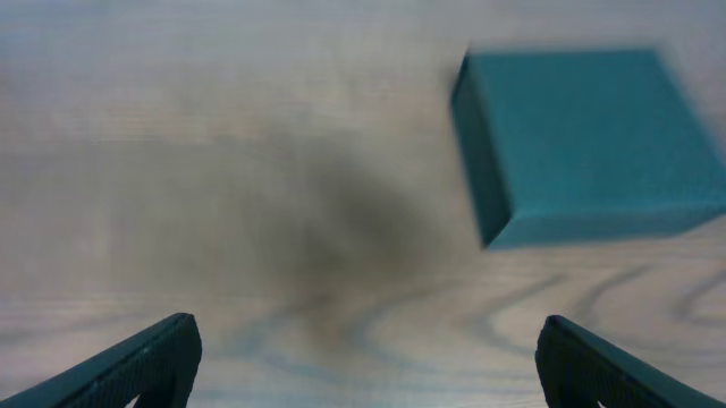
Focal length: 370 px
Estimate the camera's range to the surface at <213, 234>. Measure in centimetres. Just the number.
35.4
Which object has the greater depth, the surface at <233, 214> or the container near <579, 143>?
surface at <233, 214>
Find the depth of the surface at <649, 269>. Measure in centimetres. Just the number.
35.5
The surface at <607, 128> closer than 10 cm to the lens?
no
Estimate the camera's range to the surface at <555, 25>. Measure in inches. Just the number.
20.0
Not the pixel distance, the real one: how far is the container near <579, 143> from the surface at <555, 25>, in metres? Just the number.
0.289
